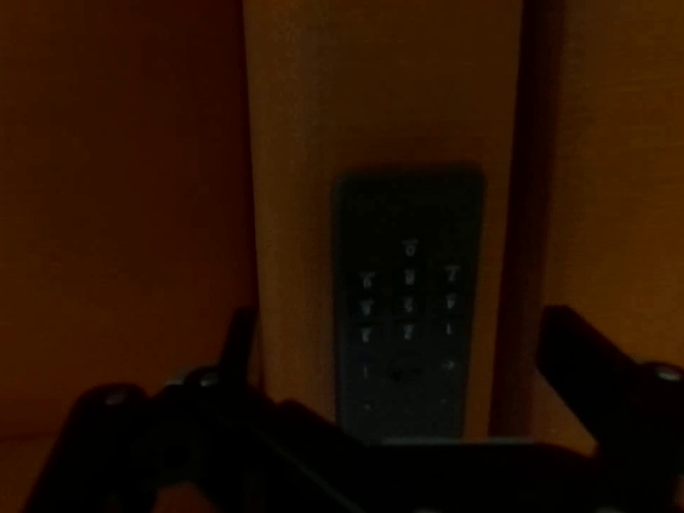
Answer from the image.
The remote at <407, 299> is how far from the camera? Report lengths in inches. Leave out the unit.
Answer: 7.1
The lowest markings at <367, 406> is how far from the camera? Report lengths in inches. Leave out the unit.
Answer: 7.5
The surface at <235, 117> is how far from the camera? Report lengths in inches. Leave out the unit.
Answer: 13.9
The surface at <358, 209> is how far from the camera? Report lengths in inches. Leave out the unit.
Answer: 6.6
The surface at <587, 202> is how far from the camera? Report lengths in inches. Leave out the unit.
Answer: 7.5
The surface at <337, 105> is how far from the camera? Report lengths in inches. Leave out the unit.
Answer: 6.6
